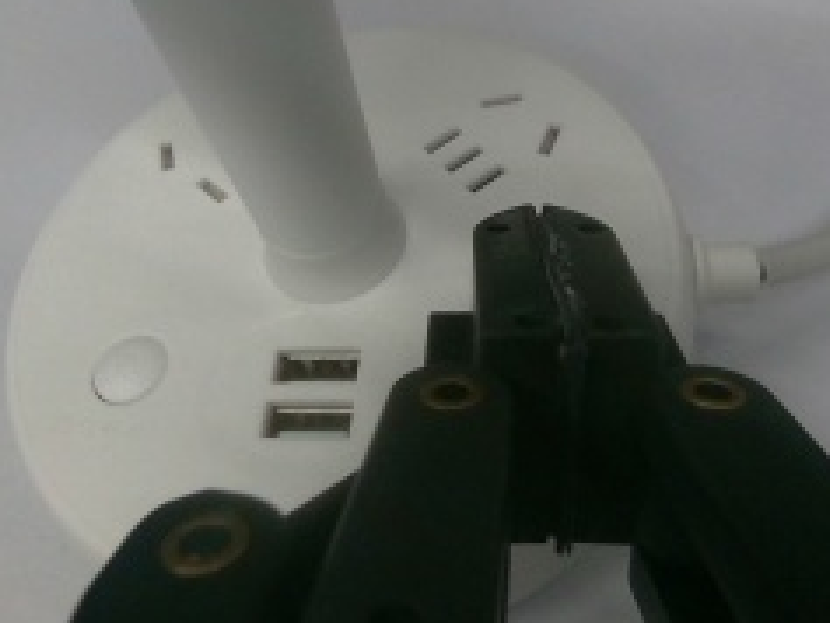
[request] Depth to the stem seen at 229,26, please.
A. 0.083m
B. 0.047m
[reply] A. 0.083m
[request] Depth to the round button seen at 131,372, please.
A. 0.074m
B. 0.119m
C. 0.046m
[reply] B. 0.119m
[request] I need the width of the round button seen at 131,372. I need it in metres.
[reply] 0.011m.
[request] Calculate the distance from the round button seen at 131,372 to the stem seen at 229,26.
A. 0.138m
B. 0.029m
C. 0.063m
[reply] C. 0.063m
